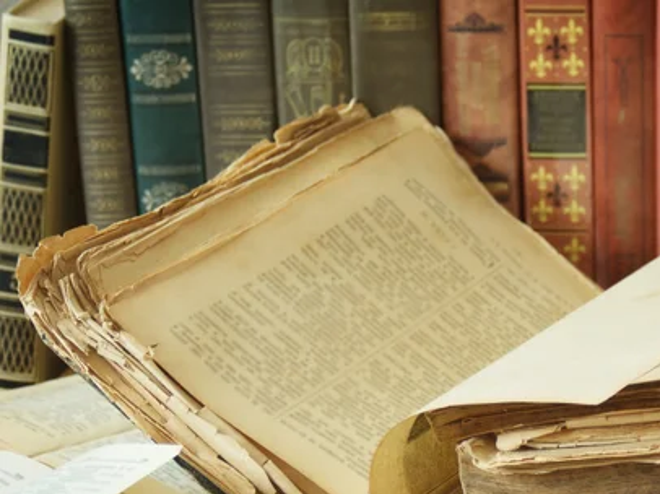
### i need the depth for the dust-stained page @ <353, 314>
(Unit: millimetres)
930 mm

